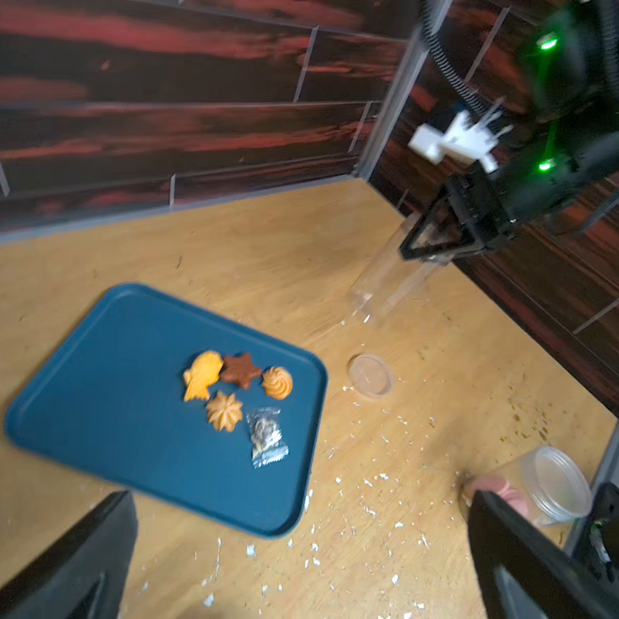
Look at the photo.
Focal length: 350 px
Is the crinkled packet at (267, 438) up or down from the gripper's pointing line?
down

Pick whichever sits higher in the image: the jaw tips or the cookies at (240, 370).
the cookies at (240, 370)

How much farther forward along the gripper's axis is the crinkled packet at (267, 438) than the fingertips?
approx. 22.8 cm

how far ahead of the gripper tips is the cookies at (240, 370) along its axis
approx. 29.1 cm

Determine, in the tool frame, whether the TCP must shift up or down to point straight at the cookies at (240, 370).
down

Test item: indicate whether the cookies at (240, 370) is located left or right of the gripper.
left

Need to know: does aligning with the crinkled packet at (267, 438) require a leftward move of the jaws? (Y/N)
Y

